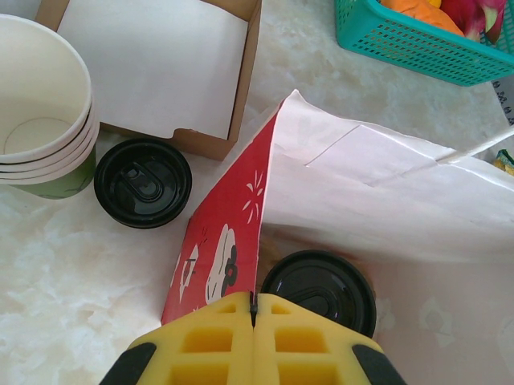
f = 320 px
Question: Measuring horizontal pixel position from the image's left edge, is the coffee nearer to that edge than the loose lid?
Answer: no

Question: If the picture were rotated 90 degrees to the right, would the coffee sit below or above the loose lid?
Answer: below

